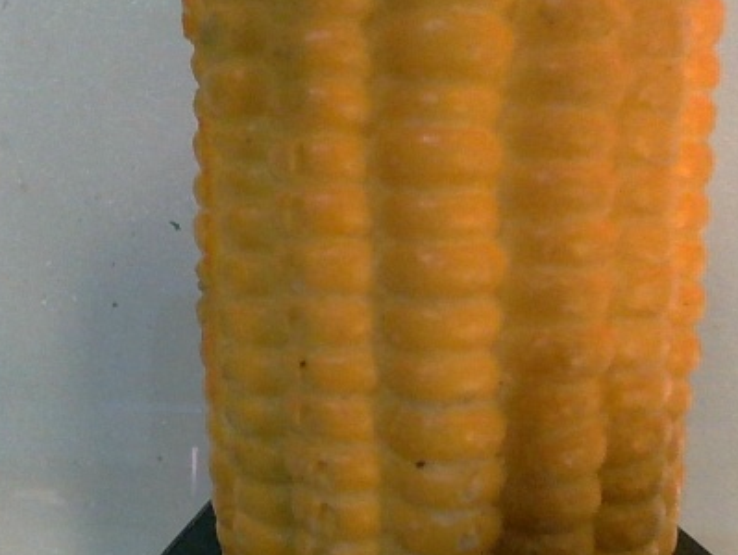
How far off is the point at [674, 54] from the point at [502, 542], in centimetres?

4 cm

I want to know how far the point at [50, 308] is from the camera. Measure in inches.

4 in

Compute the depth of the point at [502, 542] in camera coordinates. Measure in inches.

2 in

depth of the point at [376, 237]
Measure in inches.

2 in

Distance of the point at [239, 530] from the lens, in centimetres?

6 cm

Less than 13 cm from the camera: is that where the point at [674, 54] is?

Yes

